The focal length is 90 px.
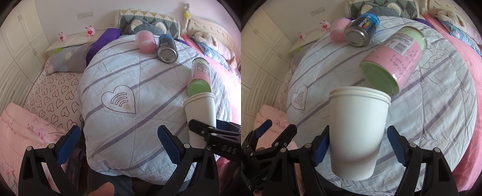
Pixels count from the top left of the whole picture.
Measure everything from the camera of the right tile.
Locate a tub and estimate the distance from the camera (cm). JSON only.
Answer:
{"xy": [339, 32], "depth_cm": 18.8}

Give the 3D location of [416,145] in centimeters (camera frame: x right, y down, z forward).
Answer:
(5.3, 4.0, 6.8)

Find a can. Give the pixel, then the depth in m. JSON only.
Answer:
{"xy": [393, 64], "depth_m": 0.089}

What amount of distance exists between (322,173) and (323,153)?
0.296 feet

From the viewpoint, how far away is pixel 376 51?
10.1cm

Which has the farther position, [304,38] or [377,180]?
[304,38]

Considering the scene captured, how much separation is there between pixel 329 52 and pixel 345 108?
21.2cm

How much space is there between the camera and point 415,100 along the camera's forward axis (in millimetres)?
126

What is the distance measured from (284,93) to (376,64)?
1293 mm

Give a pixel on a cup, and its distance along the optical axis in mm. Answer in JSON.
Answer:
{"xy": [358, 133], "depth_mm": 79}

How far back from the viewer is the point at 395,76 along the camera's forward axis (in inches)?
3.55

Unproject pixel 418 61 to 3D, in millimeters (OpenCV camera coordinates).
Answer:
(88, -63, 110)

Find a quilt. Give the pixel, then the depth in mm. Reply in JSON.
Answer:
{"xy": [429, 113], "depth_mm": 112}

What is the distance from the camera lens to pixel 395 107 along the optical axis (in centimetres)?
13.1

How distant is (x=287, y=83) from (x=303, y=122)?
121.9cm

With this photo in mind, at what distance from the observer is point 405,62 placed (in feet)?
0.306

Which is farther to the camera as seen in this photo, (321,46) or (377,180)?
(321,46)

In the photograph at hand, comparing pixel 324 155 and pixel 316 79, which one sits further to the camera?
pixel 316 79

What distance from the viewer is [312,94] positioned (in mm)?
177

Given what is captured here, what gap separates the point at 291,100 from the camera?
0.194 m

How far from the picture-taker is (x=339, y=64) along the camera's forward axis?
188 mm
